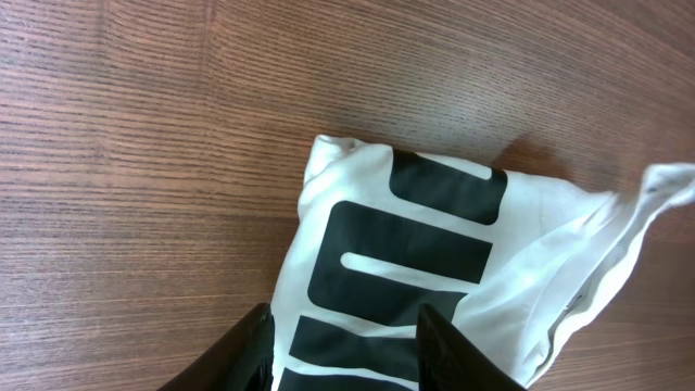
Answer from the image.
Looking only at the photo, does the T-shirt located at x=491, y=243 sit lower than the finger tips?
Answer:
no
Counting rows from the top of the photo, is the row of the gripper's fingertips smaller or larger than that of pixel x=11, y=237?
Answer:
larger
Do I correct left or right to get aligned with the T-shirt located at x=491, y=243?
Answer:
right
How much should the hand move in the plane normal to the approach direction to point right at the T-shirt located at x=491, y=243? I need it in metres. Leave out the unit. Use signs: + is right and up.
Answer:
0.073, -0.027
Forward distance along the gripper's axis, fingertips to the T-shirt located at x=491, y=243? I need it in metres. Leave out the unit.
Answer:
0.078
